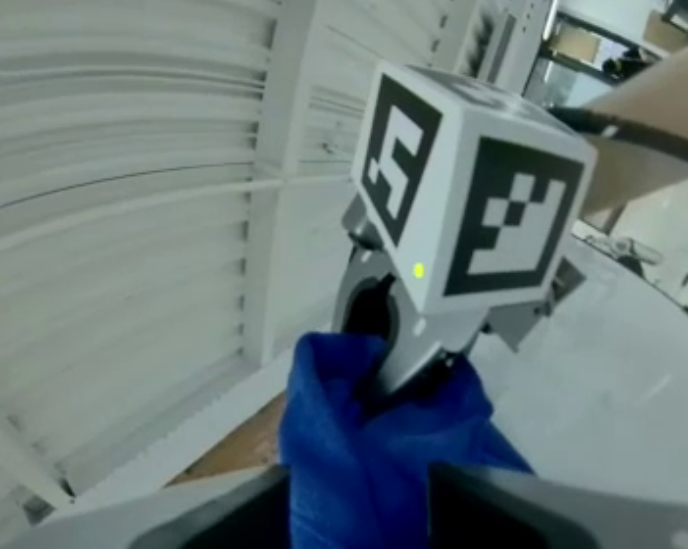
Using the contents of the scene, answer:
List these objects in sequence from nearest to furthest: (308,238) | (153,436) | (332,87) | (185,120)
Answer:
(185,120) → (153,436) → (332,87) → (308,238)

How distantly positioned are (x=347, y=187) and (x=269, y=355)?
4.198 ft

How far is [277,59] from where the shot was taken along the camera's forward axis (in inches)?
43.91

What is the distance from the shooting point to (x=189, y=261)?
131.0cm

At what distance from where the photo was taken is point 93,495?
0.900 meters

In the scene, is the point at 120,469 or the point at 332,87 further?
the point at 332,87

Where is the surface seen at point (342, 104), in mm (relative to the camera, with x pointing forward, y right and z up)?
(1678, -13, 1007)

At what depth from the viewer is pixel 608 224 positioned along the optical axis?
4182 mm

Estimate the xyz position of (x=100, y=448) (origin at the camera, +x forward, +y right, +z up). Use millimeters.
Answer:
(1106, -1277, -844)

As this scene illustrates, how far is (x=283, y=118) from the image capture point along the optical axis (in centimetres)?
118.7

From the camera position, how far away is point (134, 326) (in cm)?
116.7

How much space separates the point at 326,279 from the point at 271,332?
74.2cm

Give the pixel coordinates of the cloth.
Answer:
(363,469)

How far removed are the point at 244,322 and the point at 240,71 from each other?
4.413 feet

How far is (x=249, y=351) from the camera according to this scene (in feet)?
6.115

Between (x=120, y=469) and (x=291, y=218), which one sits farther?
(x=291, y=218)

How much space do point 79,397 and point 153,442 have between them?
17.94 inches

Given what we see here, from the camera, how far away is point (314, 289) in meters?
2.279
